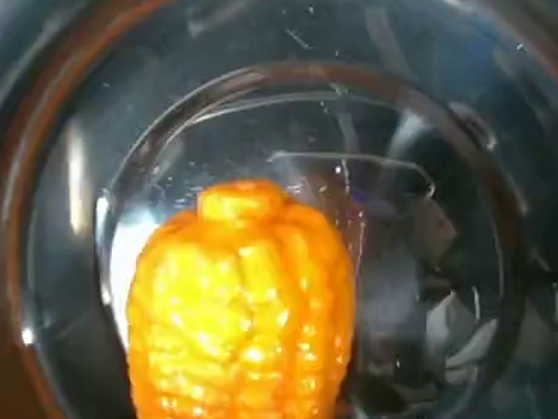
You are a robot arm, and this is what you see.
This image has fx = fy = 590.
Input: Tell me how far into the scene the orange corn at <241, 401> sits, measured from the camera. Roughly is fine.
Output: 83 mm
Input: I need to know which of pixel <153, 292> and pixel <490, 46> is farther from the camera.
Output: pixel <490, 46>
Input: Estimate depth: pixel <204, 121>. Roughly is fine.
Output: 235 mm
Input: distance camera pixel <363, 229>
Roughly is fine.
Output: 227 mm
